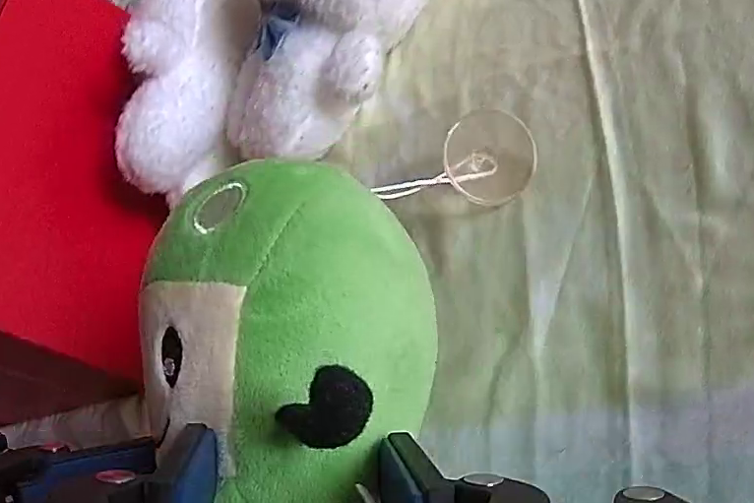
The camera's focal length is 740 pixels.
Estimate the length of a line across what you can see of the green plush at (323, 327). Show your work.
Real size: about 6.2 cm
Edges: (146, 382), (432, 295)
Apparent size = sqrt((432 - 146)^2 + (382 - 295)^2) = 299 px
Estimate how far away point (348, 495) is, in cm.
13.4
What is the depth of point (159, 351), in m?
0.147
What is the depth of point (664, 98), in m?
0.185
